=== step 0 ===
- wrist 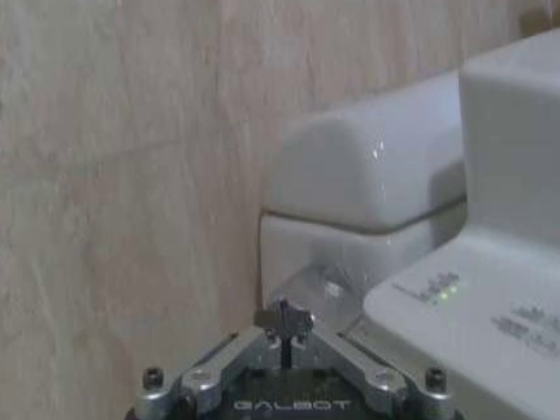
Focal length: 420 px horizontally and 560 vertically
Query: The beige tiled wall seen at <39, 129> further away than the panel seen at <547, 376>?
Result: yes
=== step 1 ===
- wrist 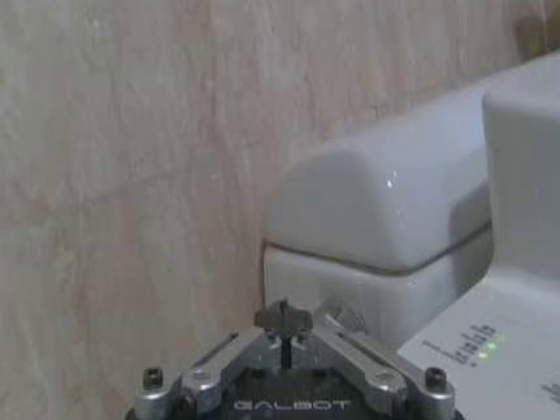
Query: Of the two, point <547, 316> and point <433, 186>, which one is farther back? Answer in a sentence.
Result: Out of point <547, 316> and point <433, 186>, the one further from the camera is point <433, 186>.
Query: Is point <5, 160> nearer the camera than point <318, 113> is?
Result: yes
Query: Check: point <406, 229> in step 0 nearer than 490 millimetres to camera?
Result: yes
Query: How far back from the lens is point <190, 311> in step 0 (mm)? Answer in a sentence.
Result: From the lens, point <190, 311> in step 0 is about 371 millimetres away.
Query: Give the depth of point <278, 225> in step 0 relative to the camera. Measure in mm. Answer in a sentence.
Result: The picture puts point <278, 225> in step 0 at a depth of 360 millimetres.
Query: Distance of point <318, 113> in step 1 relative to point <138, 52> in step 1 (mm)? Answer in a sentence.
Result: The direct distance between point <138, 52> in step 1 and point <318, 113> in step 1 works out to 189 millimetres.
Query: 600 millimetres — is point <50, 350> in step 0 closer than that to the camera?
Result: yes
